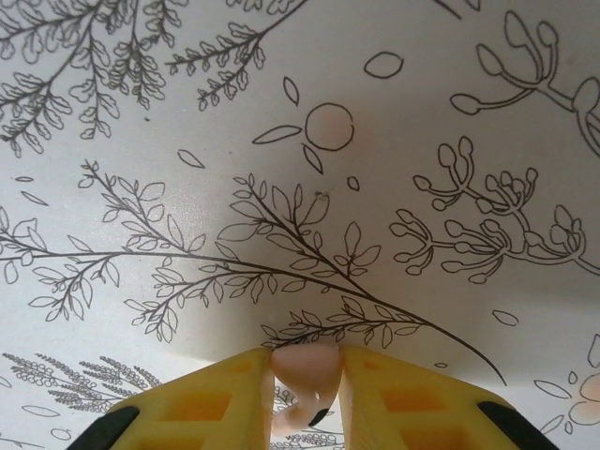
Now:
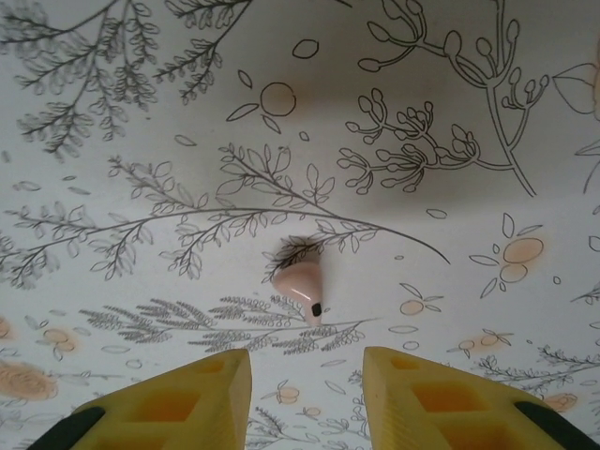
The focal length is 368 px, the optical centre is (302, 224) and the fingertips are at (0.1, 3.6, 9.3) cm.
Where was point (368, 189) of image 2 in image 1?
[423, 270]
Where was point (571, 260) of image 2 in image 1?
out of view
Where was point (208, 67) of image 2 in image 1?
[244, 66]
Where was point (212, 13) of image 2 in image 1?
out of view
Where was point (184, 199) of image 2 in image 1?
[172, 236]
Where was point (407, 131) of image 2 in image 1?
[494, 203]
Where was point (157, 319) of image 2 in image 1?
[103, 383]
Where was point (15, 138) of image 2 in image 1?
out of view
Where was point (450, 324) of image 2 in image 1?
out of view
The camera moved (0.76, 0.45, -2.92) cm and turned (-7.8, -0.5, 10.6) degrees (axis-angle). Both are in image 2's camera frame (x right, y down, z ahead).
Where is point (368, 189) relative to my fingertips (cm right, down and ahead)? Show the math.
Same point in image 1: (423, 270)
Lens distortion: small
With the camera's turn undone = (423, 270) rotated by (7.8, 0.5, -10.6) degrees = (428, 197)
Parallax in x = 428 - 368 = 60 px
Pixels from centre = 428 - 302 = 126 px
Depth = (focal length · move right - pixels from centre · move ahead) / parallax = (368 · 0.76 - 126 · (-2.92)) / 60 = (279.68 - (-367.92)) / 60 = 647.6 / 60 = 10.8 cm
Right of the camera = (x - centre x) · depth / focal length = (368 - 302) · 10.8 / 368 = 1.9 cm
Down from the camera = (y - centre y) · depth / focal length = (189 - 224) · 10.8 / 368 = -1.0 cm
From the fingertips = (right, down, depth) - fingertips = (1.9, -1.0, 10.8) - (0.1, 3.6, 9.3) = (1.8, -4.6, 1.5) cm
If I closed now, would that point be between the fingertips? no
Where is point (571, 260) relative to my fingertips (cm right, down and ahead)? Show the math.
Same point in image 1: out of view, so can't triangulate
Estimated depth ≈ 12.4 cm
Right of the camera = (x - centre x) · depth / focal length = (571 - 302) · 12.4 / 368 = 9.1 cm
Down from the camera = (y - centre y) · depth / focal length = (260 - 224) · 12.4 / 368 = 1.2 cm
From the fingertips = (right, down, depth) - fingertips = (9.1, 1.2, 12.4) - (0.1, 3.6, 9.3) = (9.0, -2.4, 3.1) cm
If I closed now, would that point be between the fingertips? no
